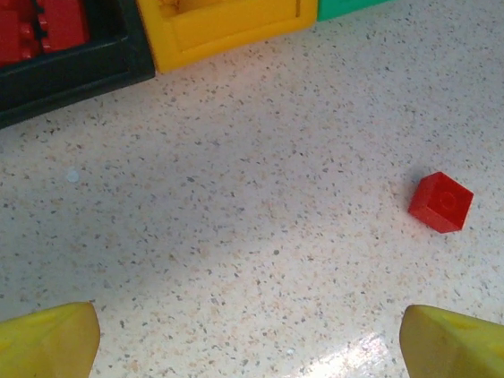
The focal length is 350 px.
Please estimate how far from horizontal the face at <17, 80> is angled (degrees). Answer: 34°.
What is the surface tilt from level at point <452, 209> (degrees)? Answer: 5°.
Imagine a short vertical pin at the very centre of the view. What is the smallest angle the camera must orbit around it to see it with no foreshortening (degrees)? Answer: 70°.
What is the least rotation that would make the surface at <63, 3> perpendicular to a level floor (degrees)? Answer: 87°.
